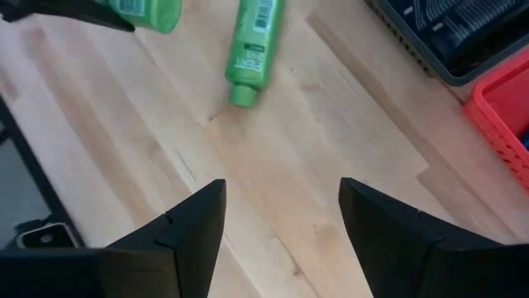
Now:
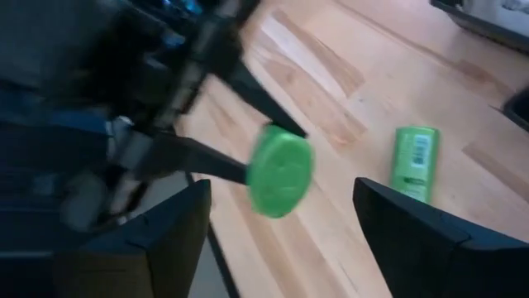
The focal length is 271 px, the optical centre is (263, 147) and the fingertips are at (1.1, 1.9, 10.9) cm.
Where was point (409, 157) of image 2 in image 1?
[252, 19]
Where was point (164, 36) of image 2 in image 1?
out of view
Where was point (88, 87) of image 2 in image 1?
out of view
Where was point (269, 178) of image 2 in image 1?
out of view
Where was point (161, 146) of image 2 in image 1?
out of view
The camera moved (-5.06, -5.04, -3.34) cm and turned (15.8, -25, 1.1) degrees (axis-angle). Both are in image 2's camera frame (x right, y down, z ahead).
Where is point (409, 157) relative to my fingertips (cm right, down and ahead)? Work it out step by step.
In image 1: (252, 19)
Lens distortion: small
Without the rotation = (252, 19) rotated by (-15.8, 25, -1.1) degrees = (371, 96)
Disparity in y = 96 - 157 = -61 px
Pixels from centre = 96 - 147 = -51 px
Depth = (focal length · move down - pixels from centre · move ahead) / disparity = (271 · (-5.04) - (-51) · (-3.34)) / (-61) = (-1365.84 - 170.34) / (-61) = -1536.18 / (-61) = 25.2 cm
Right of the camera ≈ 13.8 cm
Down from the camera ≈ 0.9 cm
From the fingertips = (right, down, depth) - fingertips = (13.8, 0.9, 25.2) - (1.1, 1.9, 10.9) = (12.7, -1.0, 14.3) cm
Is that point where the fingertips would close? no
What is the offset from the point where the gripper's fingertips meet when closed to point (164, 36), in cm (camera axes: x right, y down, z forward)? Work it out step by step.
In image 1: out of view, so can't triangulate
Depth ≈ 14.6 cm
Right of the camera = (x - centre x) · depth / focal length = (164 - 263) · 14.6 / 271 = -5.3 cm
Down from the camera = (y - centre y) · depth / focal length = (36 - 147) · 14.6 / 271 = -6.0 cm
From the fingertips = (right, down, depth) - fingertips = (-5.3, -6.0, 14.6) - (1.1, 1.9, 10.9) = (-6.4, -7.9, 3.7) cm
Is that point where the fingertips would close? no
